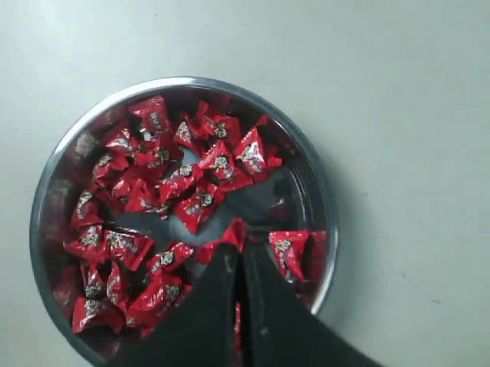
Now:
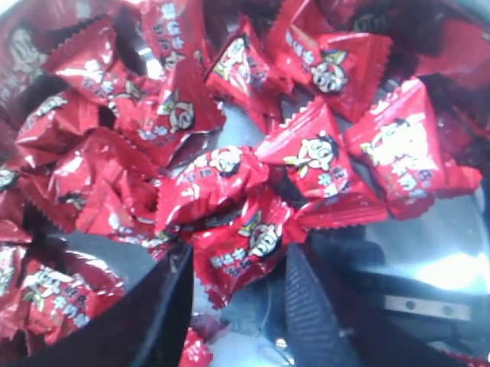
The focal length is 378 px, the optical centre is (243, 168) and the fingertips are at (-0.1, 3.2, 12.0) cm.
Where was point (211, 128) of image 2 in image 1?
[177, 158]
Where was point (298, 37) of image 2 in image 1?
[206, 119]
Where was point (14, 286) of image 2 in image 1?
[100, 241]
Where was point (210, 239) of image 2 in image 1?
[185, 203]
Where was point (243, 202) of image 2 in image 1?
[196, 186]
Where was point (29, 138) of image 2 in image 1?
[100, 175]
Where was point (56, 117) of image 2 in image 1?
[110, 164]
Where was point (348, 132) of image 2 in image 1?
[234, 152]
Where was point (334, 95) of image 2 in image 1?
[225, 138]
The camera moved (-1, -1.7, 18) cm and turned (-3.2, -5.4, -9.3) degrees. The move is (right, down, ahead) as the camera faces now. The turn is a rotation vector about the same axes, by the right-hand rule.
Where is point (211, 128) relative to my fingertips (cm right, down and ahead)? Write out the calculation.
Match in image 1: (177, 158)
Lens distortion: small
With the camera's turn undone = (177, 158) rotated by (3.2, 5.4, 9.3) degrees = (217, 130)
Parallax in x = 217 - 211 = 6 px, too small to triangulate
Depth ≈ 13.2 cm
Right of the camera = (x - centre x) · depth / focal length = (211 - 243) · 13.2 / 378 = -1.1 cm
Down from the camera = (y - centre y) · depth / focal length = (128 - 168) · 13.2 / 378 = -1.4 cm
Offset = (right, down, depth) - fingertips = (-1.1, -1.4, 13.2) - (-0.1, 3.2, 12.0) = (-1.0, -4.6, 1.2) cm
Would the fingertips close on that exact spot? no
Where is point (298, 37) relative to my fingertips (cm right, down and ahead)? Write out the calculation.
Match in image 1: (206, 119)
Lens distortion: small
With the camera's turn undone = (206, 119) rotated by (3.2, 5.4, 9.3) degrees = (252, 95)
Parallax in y = 95 - 37 = 58 px
Pixels from centre = 95 - 168 = -73 px
Depth = (focal length · move down - pixels from centre · move ahead) / parallax = (378 · (-1.7) - (-73) · 18) / 58 = (-642.6 - (-1314)) / 58 = 671.4 / 58 = 11.6 cm
Right of the camera = (x - centre x) · depth / focal length = (298 - 243) · 11.6 / 378 = 1.7 cm
Down from the camera = (y - centre y) · depth / focal length = (37 - 168) · 11.6 / 378 = -4.0 cm
Offset = (right, down, depth) - fingertips = (1.7, -4.0, 11.6) - (-0.1, 3.2, 12.0) = (1.8, -7.2, -0.4) cm
Would the fingertips close on that exact spot? no
